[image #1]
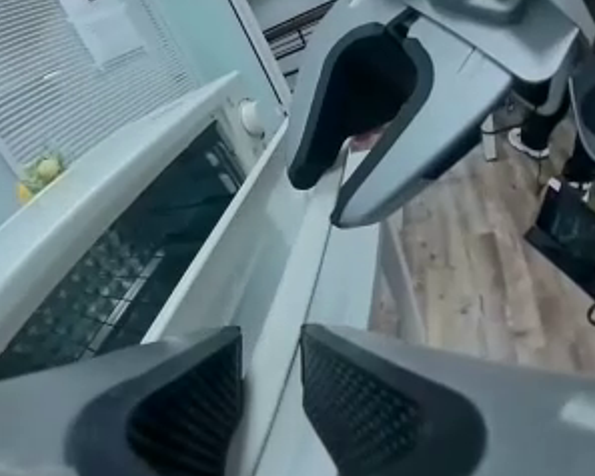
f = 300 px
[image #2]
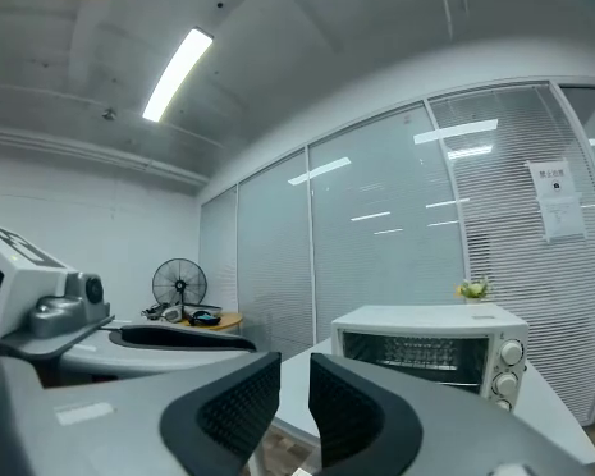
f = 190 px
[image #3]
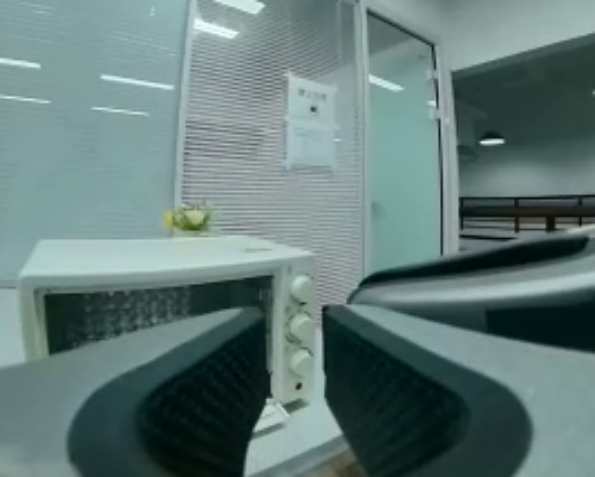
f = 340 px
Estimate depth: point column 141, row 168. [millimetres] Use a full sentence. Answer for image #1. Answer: Seen from the camera, point column 141, row 168 lies at a depth of 191 millimetres.
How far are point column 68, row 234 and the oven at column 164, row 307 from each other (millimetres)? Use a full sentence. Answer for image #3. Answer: A straight line from point column 68, row 234 to the oven at column 164, row 307 would be 710 millimetres long.
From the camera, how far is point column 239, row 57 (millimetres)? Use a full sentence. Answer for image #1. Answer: The camera sees point column 239, row 57 at a depth of 1888 millimetres.
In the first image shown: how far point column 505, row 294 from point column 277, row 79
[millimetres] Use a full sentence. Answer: Taking depth into account, point column 505, row 294 and point column 277, row 79 are 2199 millimetres apart.
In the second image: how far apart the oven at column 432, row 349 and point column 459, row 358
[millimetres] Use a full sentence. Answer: The segment joining the oven at column 432, row 349 and point column 459, row 358 has a length of 89 millimetres.
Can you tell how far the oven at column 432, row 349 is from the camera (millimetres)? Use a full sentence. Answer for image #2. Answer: The depth of the oven at column 432, row 349 is 464 millimetres.
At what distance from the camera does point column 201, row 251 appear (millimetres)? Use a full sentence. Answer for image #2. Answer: The z-distance from the camera to point column 201, row 251 is 2892 millimetres.
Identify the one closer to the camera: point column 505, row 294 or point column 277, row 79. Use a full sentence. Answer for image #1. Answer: Between point column 277, row 79 and point column 505, row 294, the nearer to the camera turns out to be point column 505, row 294.
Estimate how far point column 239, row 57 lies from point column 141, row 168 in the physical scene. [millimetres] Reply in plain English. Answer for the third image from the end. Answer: Straight-line distance, point column 141, row 168 to point column 239, row 57: 2132 millimetres.
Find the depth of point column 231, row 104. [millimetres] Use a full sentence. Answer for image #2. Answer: The estimated depth of point column 231, row 104 from the camera is 2442 millimetres.
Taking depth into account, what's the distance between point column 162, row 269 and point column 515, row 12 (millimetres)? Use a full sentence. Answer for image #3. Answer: The actual distance between point column 162, row 269 and point column 515, row 12 is close to 2713 millimetres.
